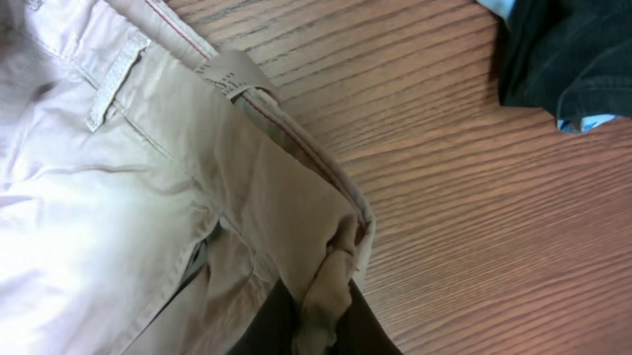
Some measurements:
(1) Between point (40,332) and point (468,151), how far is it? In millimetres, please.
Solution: Around 334 millimetres
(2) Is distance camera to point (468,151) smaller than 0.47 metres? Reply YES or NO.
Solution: YES
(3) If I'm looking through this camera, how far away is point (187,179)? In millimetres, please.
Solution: Around 215 millimetres
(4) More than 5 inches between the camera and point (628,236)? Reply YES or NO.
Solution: YES
